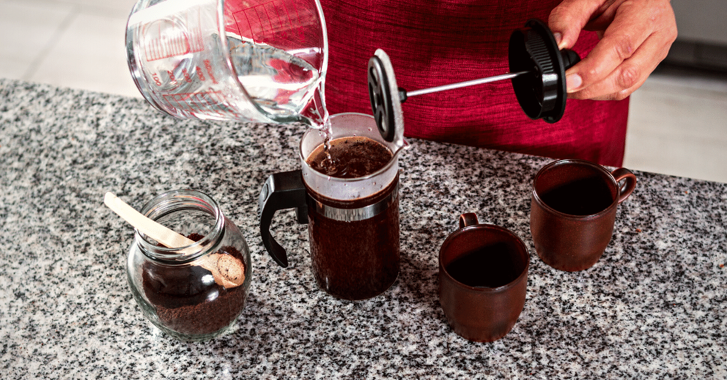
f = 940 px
Work out how long the french press plunger lid is. Answer in cm. A rough figure will do.
17 cm
What gripper opening do I need for the french press plunger lid (cm)? A rough figure will do.
7 cm
Longest visible extent of the wooden scoop (cm)? A rough figure will do.
13 cm
